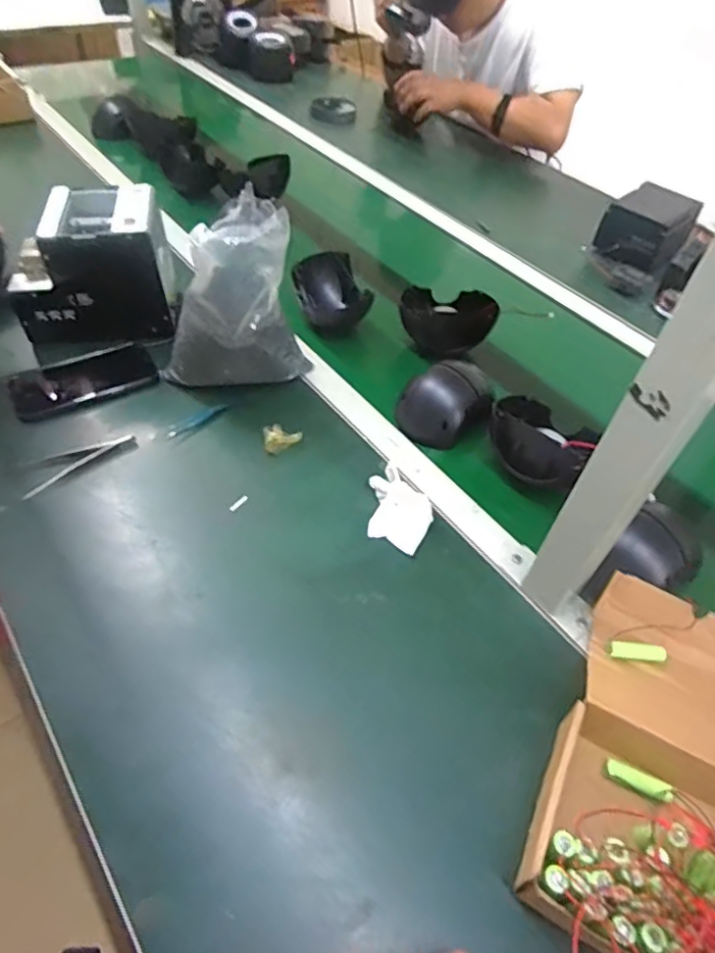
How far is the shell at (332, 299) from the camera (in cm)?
81.6
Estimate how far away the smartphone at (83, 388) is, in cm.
70.1
